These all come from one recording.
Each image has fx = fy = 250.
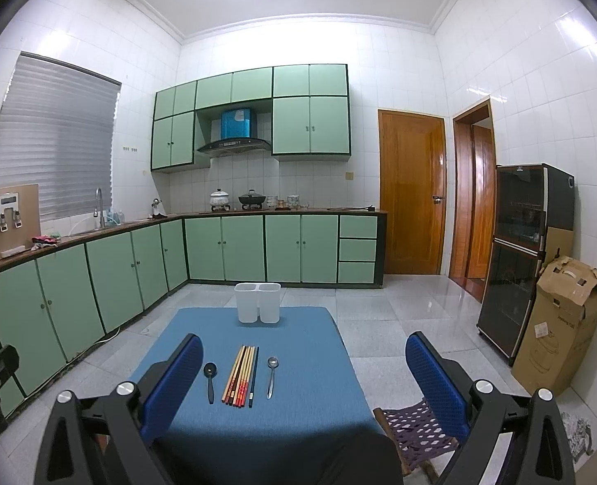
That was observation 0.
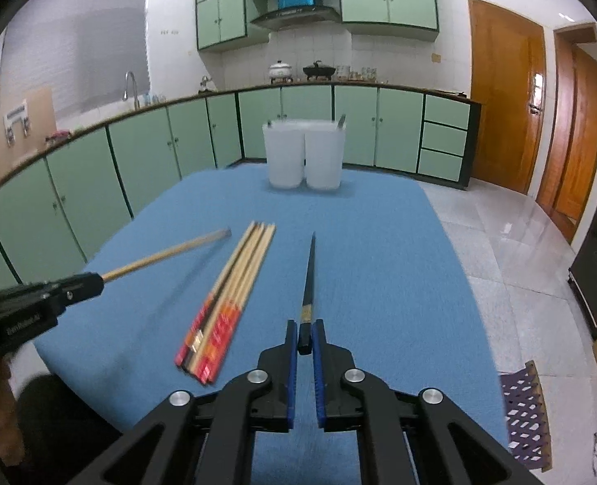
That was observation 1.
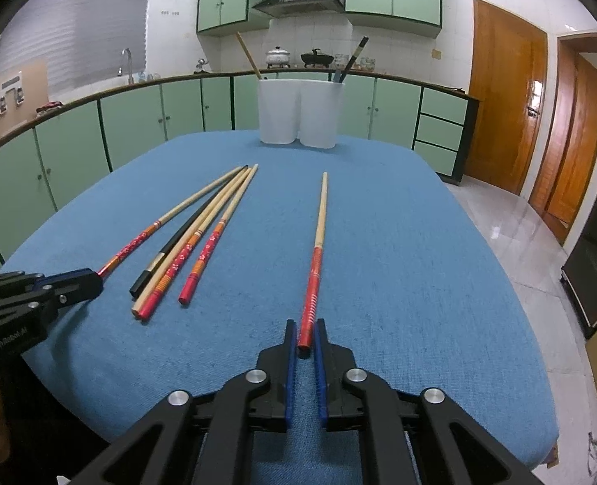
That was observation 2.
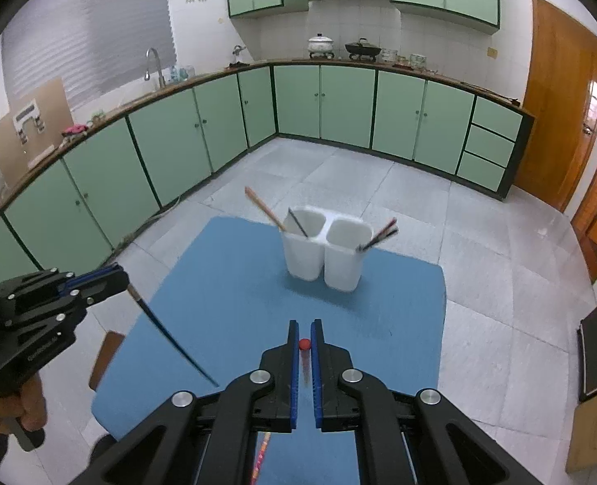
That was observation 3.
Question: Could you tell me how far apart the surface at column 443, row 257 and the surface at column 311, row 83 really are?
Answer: The estimated distance from the surface at column 311, row 83 to the surface at column 443, row 257 is 66.4 inches.

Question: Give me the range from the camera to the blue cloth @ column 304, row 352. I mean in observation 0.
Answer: The image puts the blue cloth @ column 304, row 352 at a depth of 25.9 inches.

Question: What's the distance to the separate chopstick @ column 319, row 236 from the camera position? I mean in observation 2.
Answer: The range from the camera to the separate chopstick @ column 319, row 236 is 7.6 inches.

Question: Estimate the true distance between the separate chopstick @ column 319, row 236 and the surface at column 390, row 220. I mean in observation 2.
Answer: The vector from the separate chopstick @ column 319, row 236 to the surface at column 390, row 220 has a length of 3.2 inches.

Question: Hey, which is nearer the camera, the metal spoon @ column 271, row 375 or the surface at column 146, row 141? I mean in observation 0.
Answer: Looking at the metal spoon @ column 271, row 375 and the surface at column 146, row 141, what sits nearer the lens is the metal spoon @ column 271, row 375.

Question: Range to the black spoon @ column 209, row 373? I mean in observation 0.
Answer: From the lens, the black spoon @ column 209, row 373 is about 21.1 inches away.

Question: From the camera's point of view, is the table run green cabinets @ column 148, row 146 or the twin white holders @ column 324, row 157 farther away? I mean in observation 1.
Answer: Comparing the twin white holders @ column 324, row 157 with the table run green cabinets @ column 148, row 146, the object at greater depth is the table run green cabinets.

